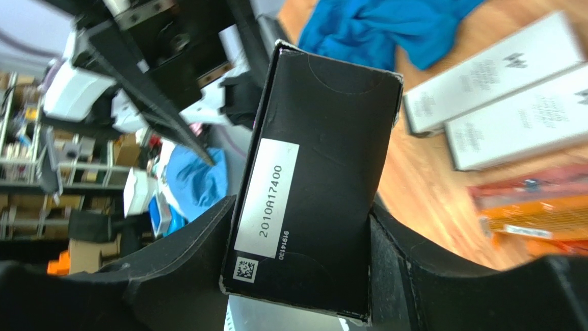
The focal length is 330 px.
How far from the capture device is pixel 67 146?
0.857 m

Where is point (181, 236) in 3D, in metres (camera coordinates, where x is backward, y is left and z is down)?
(-0.094, 0.032, 0.020)

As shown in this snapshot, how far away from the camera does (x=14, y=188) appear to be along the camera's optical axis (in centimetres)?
396.3

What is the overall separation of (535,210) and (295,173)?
285 mm

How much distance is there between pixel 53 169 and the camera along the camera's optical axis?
68.0 centimetres

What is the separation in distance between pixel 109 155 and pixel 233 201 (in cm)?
460.6

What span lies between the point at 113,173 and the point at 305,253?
15.202 feet

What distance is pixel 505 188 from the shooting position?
0.324 m

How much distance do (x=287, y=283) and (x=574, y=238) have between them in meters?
0.300

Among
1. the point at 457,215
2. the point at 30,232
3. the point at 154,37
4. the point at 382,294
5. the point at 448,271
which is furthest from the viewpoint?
the point at 30,232

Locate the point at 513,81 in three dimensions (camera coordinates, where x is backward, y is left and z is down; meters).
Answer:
(-0.315, -0.214, -0.081)

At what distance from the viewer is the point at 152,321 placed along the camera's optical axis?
6.3 cm

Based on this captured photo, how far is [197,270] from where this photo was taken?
8.9cm

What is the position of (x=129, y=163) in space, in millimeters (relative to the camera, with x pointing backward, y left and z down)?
(-4082, 2052, -27)

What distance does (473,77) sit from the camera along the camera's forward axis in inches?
13.59

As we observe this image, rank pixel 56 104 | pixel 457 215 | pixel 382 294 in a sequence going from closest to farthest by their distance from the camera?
pixel 382 294
pixel 457 215
pixel 56 104

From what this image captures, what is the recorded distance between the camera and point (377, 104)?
12.6 centimetres

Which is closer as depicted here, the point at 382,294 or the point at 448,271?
the point at 448,271

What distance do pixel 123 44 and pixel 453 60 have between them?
0.365 meters

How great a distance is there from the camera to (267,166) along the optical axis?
4.65 inches

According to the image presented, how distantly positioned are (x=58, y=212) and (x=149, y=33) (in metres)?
4.969

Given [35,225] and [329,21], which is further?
[35,225]

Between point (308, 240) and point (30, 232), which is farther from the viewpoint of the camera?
point (30, 232)
